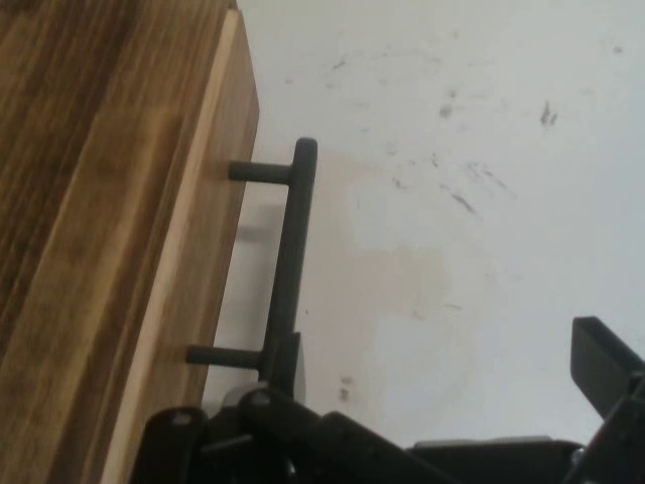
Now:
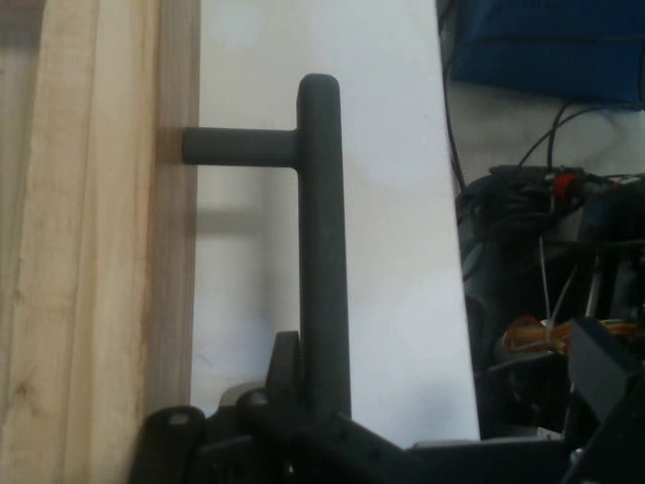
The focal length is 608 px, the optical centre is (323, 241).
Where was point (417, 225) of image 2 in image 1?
out of view
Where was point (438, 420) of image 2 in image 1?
out of view
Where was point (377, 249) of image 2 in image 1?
out of view
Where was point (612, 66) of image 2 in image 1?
out of view
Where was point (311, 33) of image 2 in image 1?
out of view
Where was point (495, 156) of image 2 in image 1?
out of view
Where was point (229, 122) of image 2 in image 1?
[625, 197]
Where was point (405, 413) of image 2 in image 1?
out of view
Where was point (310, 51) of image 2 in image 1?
out of view
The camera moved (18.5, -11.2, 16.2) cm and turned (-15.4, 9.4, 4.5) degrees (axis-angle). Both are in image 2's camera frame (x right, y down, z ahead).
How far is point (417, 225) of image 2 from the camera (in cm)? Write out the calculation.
Same point in image 1: out of view, so can't triangulate
Depth by eye ≈ 28.9 cm
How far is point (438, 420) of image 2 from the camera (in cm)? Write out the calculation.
Same point in image 1: out of view, so can't triangulate
Depth by eye ≈ 26.6 cm
